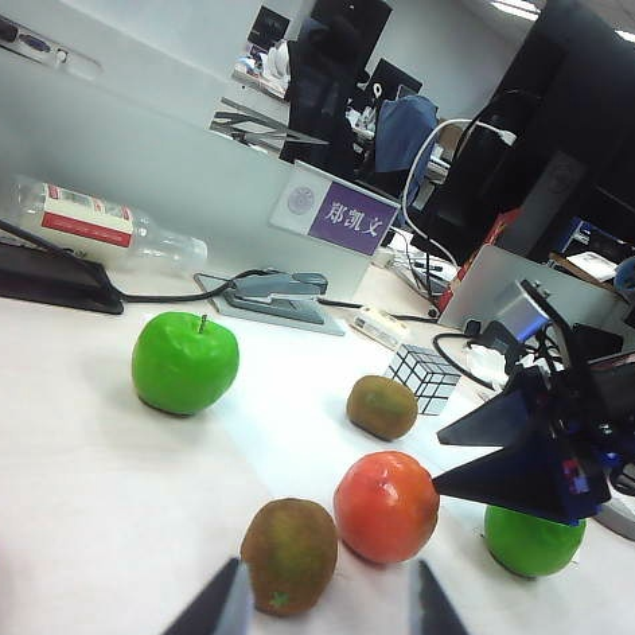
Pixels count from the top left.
the kiwi located at column 289, row 541 z-depth	36 centimetres
measured fingertip distance to the apple located at column 184, row 355	39 centimetres
the kiwi located at column 289, row 541 horizontal side vs hand	left
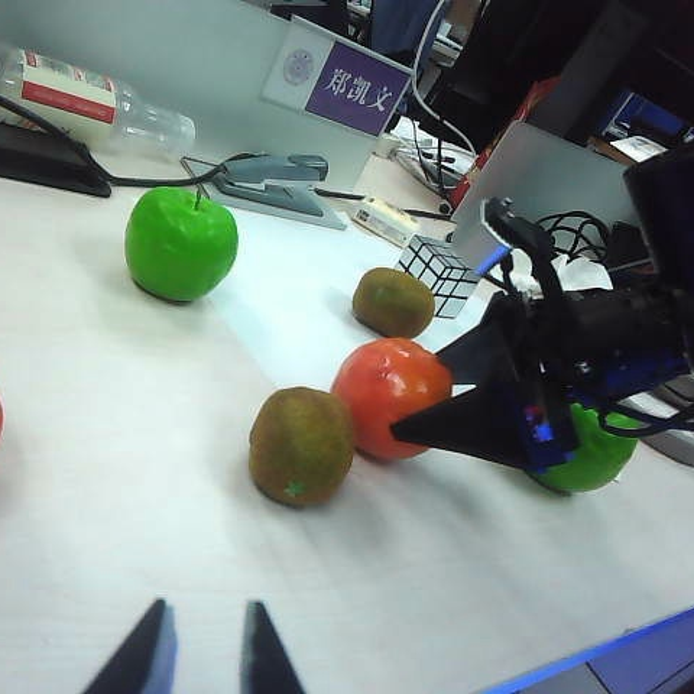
the apple located at column 181, row 234 z-depth	44 centimetres
the apple located at column 181, row 234 horizontal side vs hand	left
